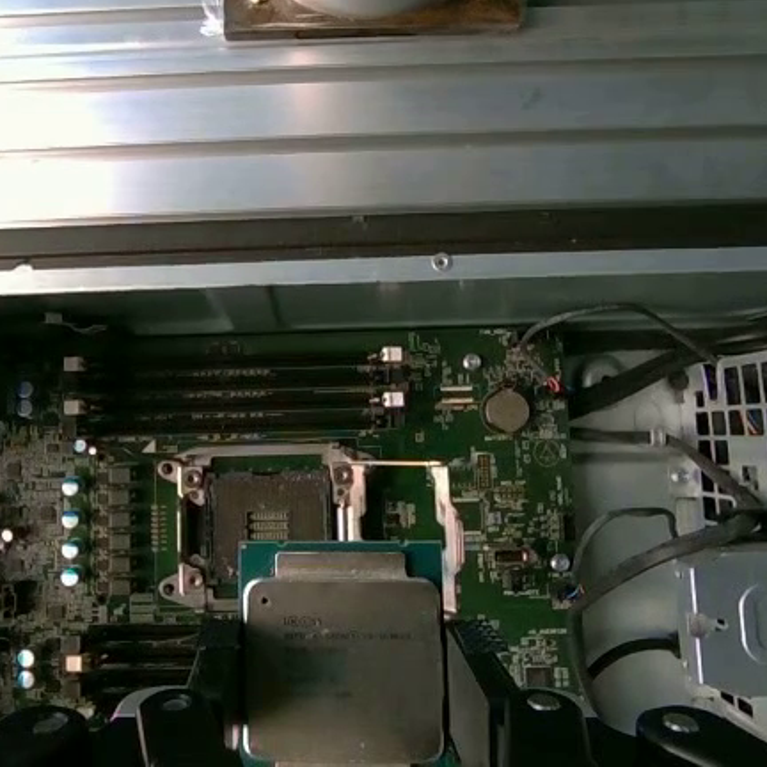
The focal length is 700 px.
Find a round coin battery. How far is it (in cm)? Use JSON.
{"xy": [505, 405], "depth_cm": 32.7}
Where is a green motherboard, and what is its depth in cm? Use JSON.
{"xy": [505, 528], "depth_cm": 32.6}
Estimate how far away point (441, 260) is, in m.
0.190
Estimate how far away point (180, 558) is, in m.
0.324
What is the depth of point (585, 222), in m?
0.189
